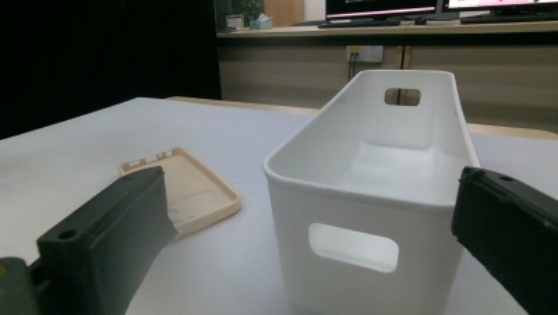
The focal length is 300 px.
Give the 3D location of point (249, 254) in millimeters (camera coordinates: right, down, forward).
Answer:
(-23, 74, 231)

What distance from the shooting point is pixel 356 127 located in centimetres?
35.1

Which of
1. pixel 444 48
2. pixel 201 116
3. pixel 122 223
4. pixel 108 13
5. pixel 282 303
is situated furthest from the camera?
pixel 108 13

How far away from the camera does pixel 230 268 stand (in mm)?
220

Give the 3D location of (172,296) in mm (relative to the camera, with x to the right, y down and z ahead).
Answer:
(-71, 93, 202)

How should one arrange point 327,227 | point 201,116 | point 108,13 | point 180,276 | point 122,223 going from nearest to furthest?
point 122,223 < point 180,276 < point 327,227 < point 201,116 < point 108,13

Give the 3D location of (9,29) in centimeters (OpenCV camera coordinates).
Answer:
(-100.9, -47.8, 113.5)

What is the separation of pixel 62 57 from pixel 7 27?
0.652 ft

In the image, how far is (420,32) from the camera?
1.03 metres

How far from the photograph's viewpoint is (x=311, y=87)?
5.395 ft

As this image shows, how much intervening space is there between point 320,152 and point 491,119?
1.46m

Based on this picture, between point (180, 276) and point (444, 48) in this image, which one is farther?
point (444, 48)

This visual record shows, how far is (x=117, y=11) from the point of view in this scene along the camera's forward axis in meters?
1.49

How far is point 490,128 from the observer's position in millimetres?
468

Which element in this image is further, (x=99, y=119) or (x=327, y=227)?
(x=99, y=119)

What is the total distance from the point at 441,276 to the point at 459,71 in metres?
1.47

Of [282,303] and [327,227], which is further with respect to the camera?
[327,227]

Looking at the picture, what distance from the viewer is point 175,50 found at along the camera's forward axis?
5.019 feet

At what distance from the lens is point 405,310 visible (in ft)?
0.47

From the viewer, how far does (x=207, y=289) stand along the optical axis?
0.20m

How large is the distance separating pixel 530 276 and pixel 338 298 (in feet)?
0.36

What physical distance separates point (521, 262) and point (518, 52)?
1532 millimetres
